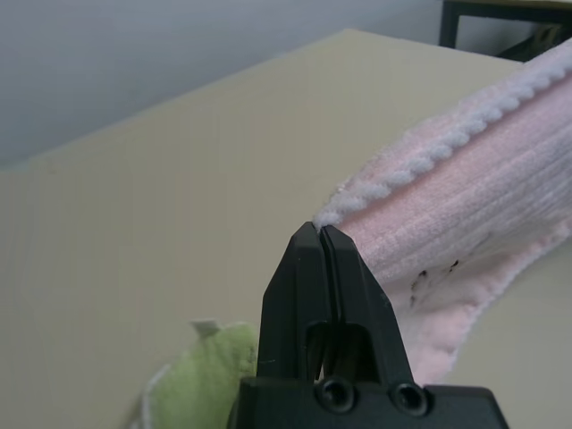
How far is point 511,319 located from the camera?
1.049 ft

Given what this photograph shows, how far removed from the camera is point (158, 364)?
13.80 inches

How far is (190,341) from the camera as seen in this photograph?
14.21 inches

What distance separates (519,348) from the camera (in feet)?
1.007

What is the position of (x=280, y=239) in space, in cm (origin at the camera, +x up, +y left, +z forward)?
(-2.9, 0.7, 44.4)

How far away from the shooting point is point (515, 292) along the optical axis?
0.329 m

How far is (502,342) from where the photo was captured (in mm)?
309

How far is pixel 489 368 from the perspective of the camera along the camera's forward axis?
0.296 meters

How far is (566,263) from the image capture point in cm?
35.4
